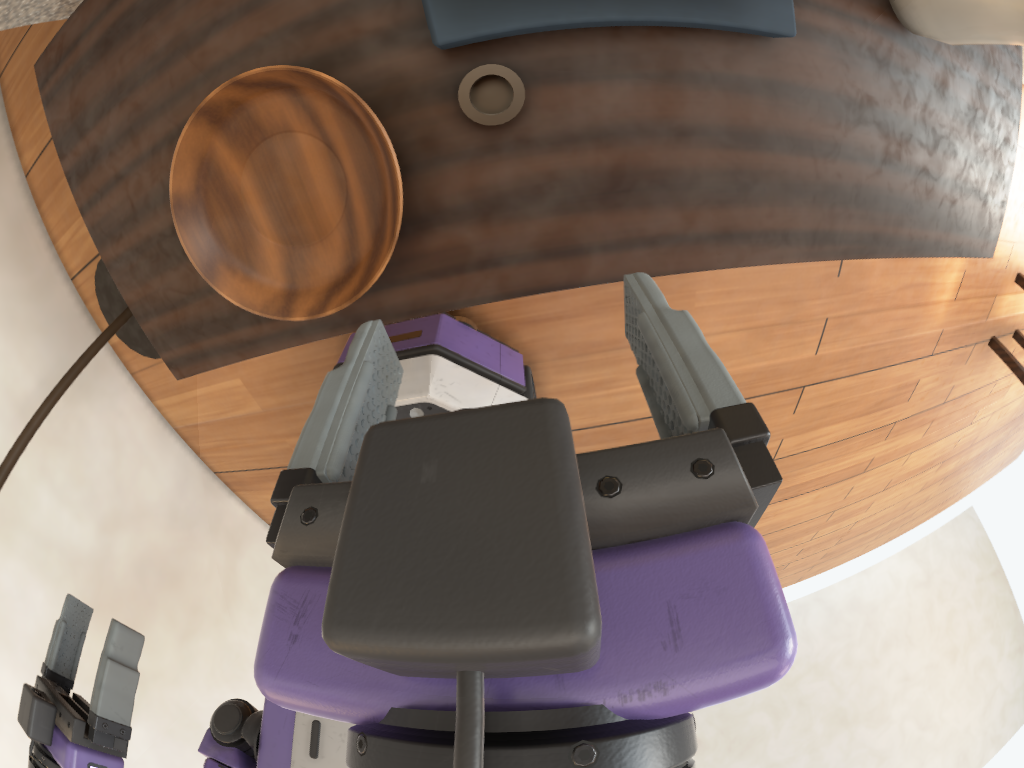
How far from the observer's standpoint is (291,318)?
1.050ft

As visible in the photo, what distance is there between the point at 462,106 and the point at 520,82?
45 millimetres

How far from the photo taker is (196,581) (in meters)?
1.006

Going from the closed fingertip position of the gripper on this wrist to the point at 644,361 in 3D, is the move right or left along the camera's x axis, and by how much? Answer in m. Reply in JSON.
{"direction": "right", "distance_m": 0.049}

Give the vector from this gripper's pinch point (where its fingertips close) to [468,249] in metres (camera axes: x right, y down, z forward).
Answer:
(-0.035, -0.094, 0.179)

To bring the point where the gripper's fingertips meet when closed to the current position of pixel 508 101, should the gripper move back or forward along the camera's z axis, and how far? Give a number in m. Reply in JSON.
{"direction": "forward", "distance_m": 0.095}

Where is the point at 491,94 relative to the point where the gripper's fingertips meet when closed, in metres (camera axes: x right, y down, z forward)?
(-0.013, -0.195, 0.091)

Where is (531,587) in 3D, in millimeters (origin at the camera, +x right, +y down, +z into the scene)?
(2, 20, 37)

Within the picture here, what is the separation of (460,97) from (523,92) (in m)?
0.045

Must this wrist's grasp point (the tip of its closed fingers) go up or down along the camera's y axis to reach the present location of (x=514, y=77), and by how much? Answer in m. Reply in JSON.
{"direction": "up", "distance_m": 0.193}

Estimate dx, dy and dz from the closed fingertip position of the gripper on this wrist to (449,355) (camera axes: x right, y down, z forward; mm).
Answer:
(-108, -27, 549)

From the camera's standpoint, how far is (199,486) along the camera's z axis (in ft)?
3.793

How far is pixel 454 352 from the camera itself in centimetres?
71.5

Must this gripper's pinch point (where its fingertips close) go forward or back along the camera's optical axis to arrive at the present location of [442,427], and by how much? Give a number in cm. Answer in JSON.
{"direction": "back", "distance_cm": 10.1}

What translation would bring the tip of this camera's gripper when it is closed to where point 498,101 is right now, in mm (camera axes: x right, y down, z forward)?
(-8, -191, 95)

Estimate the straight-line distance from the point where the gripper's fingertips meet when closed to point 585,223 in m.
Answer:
0.212

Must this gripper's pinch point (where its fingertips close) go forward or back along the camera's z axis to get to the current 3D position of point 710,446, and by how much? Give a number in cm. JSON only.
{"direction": "back", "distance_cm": 8.7}

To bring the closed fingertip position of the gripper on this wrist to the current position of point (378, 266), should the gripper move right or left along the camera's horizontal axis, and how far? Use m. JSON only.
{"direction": "left", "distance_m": 0.104}

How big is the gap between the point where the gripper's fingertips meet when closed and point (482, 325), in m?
0.726

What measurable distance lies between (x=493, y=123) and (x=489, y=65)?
45 millimetres
